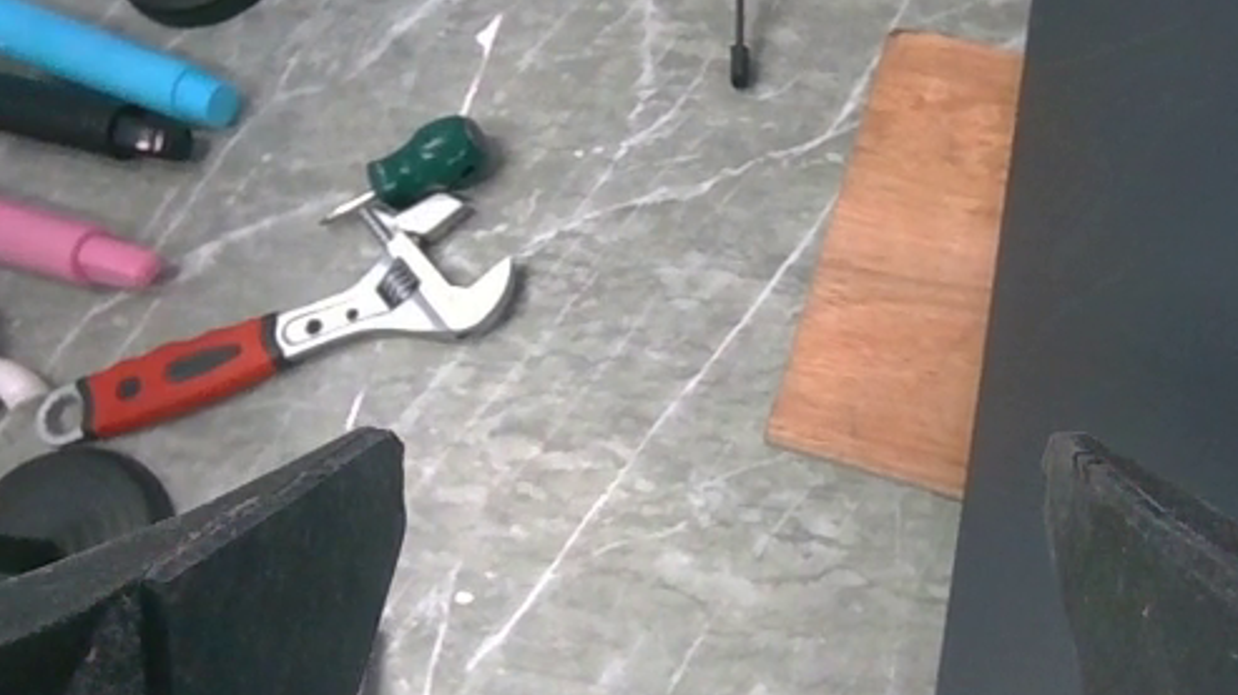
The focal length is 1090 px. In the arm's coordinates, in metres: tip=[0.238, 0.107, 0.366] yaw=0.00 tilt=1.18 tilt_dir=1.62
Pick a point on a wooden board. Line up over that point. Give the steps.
Wooden board: at (875, 405)
Where the gripper would land: (851, 593)
Gap right in the image ≈ 0.013 m
Gap up in the image ≈ 0.083 m
Image right, in the arm's axes = (cos(yaw), sin(yaw)) = (cos(0.00), sin(0.00)) = (1.000, 0.000)
Image up, in the arm's axes = (-sin(yaw), cos(yaw)) = (0.000, 1.000)
Move = gap right · image right + gap up · image up = 0.013 · (1.000, 0.000) + 0.083 · (0.000, 1.000) = (0.013, 0.083) m
Goal = tip + move = (0.238, 0.107) + (0.013, 0.083) = (0.251, 0.190) m
Length of the move = √(0.013² + 0.083²) = 0.084 m
Lined up to begin with (within 0.02 m)? 0.084 ≥ 0.02, so no
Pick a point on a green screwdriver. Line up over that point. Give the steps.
Green screwdriver: at (438, 164)
Where the gripper would land: (851, 593)
Gap right in the image ≈ -0.199 m
Gap up in the image ≈ 0.207 m
Image right, in the arm's axes = (cos(yaw), sin(yaw)) = (cos(0.00), sin(0.00)) = (1.000, 0.000)
Image up, in the arm's axes = (-sin(yaw), cos(yaw)) = (0.000, 1.000)
Move = gap right · image right + gap up · image up = -0.199 · (1.000, 0.000) + 0.207 · (0.000, 1.000) = (-0.199, 0.207) m
Goal = tip + move = (0.238, 0.107) + (-0.199, 0.207) = (0.039, 0.314) m
Length of the move = √((-0.199)² + 0.207²) = 0.287 m
Lined up to begin with (within 0.02 m)? 0.287 ≥ 0.02, so no
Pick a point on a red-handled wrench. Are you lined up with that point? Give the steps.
Red-handled wrench: at (403, 302)
Where the gripper would land: (851, 593)
Gap right in the image ≈ -0.218 m
Gap up in the image ≈ 0.140 m
Image right, in the arm's axes = (cos(yaw), sin(yaw)) = (cos(0.00), sin(0.00)) = (1.000, 0.000)
Image up, in the arm's axes = (-sin(yaw), cos(yaw)) = (0.000, 1.000)
Move = gap right · image right + gap up · image up = -0.218 · (1.000, 0.000) + 0.140 · (0.000, 1.000) = (-0.218, 0.140) m
Goal = tip + move = (0.238, 0.107) + (-0.218, 0.140) = (0.020, 0.247) m
Length of the move = √((-0.218)² + 0.140²) = 0.259 m
Lined up (within 0.02 m)? 0.259 ≥ 0.02, so no
